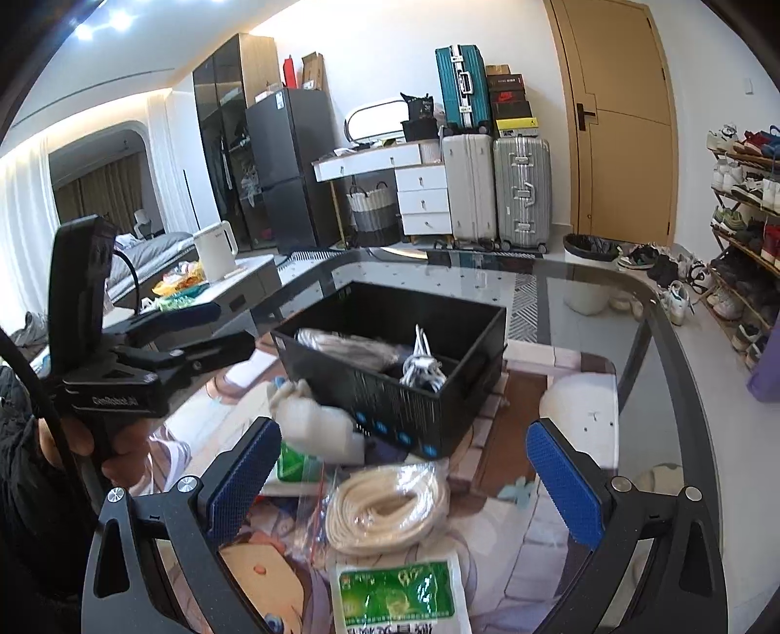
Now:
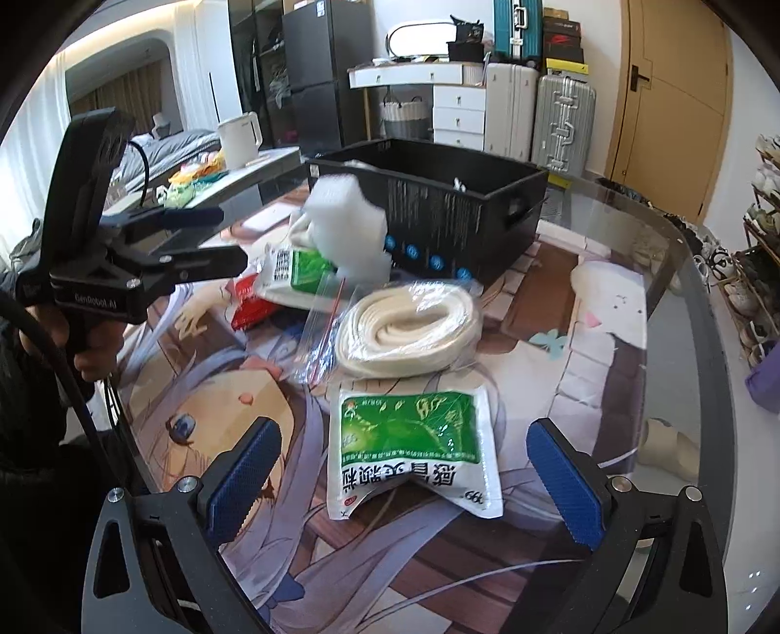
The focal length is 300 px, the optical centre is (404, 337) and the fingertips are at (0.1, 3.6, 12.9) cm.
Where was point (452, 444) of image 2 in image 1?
[429, 606]
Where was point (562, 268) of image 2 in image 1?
[530, 399]
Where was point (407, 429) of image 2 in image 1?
[392, 597]
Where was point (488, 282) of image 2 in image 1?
[456, 443]
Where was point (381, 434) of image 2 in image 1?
[372, 602]
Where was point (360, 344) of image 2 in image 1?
[346, 530]
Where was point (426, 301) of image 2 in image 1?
[397, 485]
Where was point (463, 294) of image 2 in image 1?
[429, 477]
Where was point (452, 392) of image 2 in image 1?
[428, 562]
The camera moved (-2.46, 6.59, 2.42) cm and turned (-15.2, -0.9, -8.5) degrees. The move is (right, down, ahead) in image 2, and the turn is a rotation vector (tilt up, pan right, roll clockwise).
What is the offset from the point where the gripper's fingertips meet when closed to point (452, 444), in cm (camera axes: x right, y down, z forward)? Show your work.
Match in image 1: (429, 606)
Lens distortion: too large to triangulate
Estimated depth ≈ 12.4 cm
Right of the camera ≈ 2.1 cm
Down from the camera ≈ 4.7 cm
From the fingertips = (right, down, depth) − fingertips = (2.1, 4.7, 12.4) − (0.1, 3.6, 12.9) = (2.0, 1.1, -0.5) cm
Between the fingers? yes
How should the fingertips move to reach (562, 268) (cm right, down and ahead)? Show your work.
Match in image 1: (530, 399)
Lens distortion: too large to triangulate
Estimated depth ≈ 23.0 cm
Right of the camera ≈ 13.7 cm
Down from the camera ≈ -6.0 cm
From the fingertips = (right, down, depth) − fingertips = (13.7, -6.0, 23.0) − (0.1, 3.6, 12.9) = (13.6, -9.6, 10.1) cm
Between the fingers? no
